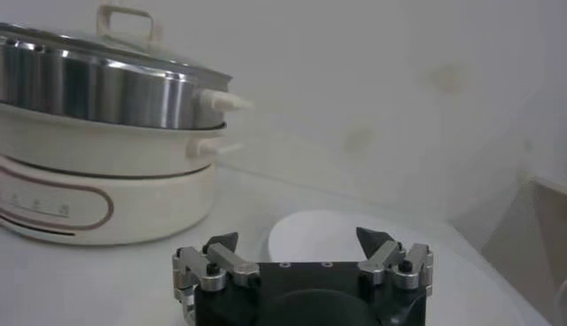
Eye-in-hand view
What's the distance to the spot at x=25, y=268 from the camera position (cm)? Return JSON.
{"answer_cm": 29}
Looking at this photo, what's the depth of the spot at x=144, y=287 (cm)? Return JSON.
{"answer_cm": 30}
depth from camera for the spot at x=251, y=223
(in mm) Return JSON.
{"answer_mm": 481}
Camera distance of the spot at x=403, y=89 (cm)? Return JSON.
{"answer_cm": 65}
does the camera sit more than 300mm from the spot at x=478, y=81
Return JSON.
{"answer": true}
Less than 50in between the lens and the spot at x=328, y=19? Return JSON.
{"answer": true}
